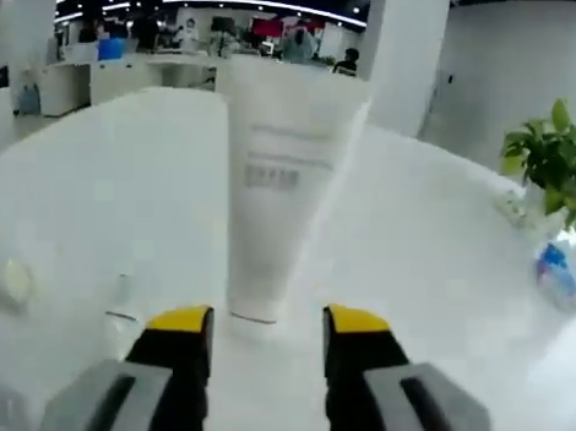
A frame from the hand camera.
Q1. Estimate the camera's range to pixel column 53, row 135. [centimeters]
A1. 38.2 cm

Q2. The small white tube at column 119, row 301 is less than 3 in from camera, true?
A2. no

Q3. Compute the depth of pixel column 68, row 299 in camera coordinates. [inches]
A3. 6.1 in

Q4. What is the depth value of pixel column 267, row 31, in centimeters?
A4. 393.5 cm

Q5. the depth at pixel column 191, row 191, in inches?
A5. 13.1 in

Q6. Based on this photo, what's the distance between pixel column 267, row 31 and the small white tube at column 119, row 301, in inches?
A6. 203.6 in

